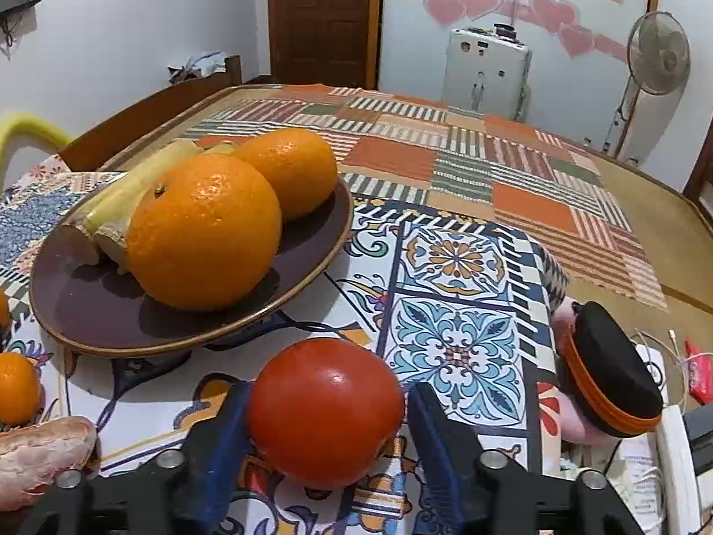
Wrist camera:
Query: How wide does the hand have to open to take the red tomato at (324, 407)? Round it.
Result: 4 centimetres
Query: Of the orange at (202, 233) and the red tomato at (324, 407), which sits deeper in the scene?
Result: the orange
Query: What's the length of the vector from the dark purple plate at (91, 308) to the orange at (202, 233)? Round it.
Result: 9 centimetres
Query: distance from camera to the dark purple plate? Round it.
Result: 15 centimetres
